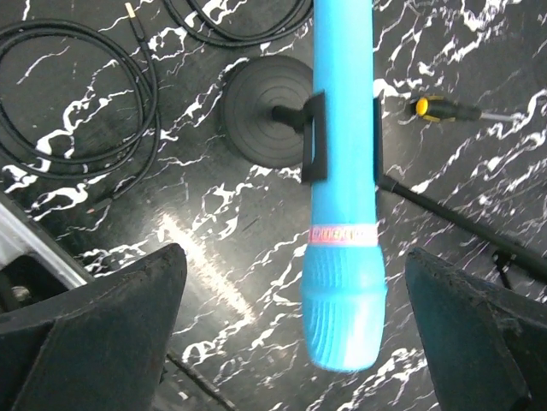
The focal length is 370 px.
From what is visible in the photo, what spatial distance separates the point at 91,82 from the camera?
0.34 metres

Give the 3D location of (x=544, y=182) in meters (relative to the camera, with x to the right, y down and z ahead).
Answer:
(0.375, -0.031, 0.480)

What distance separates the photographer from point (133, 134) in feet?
1.18

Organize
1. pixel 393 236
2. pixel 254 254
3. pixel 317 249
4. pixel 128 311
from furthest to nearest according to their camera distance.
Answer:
1. pixel 393 236
2. pixel 254 254
3. pixel 317 249
4. pixel 128 311

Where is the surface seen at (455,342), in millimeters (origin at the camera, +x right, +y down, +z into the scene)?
(51, 38, 98)

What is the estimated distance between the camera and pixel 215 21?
0.35 metres

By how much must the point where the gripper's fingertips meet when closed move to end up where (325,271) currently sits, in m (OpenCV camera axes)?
(0.017, 0.013, 0.029)

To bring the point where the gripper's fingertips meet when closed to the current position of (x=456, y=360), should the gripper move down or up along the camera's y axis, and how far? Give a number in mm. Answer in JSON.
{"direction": "down", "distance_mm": 23}

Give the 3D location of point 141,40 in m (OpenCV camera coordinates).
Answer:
(-0.116, -0.146, 0.335)

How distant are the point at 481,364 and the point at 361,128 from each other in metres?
0.13

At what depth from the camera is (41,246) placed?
0.37 metres

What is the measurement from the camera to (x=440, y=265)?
4.53 inches

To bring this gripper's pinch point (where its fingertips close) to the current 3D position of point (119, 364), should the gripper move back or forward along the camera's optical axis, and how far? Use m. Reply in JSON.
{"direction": "back", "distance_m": 0.051}

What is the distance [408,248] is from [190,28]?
1.138 ft

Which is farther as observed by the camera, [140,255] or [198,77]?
[140,255]

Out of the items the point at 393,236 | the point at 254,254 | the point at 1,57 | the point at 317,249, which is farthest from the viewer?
the point at 393,236

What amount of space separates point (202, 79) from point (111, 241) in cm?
18.4

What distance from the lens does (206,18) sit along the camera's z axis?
1.136 ft

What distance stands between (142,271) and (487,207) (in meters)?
0.48

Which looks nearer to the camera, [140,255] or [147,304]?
[147,304]

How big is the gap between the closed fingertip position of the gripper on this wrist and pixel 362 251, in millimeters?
44

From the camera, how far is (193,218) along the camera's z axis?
1.290ft

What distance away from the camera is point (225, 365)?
1.448ft

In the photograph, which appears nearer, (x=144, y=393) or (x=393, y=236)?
(x=144, y=393)

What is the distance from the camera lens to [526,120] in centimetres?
45.0

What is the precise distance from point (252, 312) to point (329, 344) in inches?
10.57

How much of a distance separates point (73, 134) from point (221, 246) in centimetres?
17.7
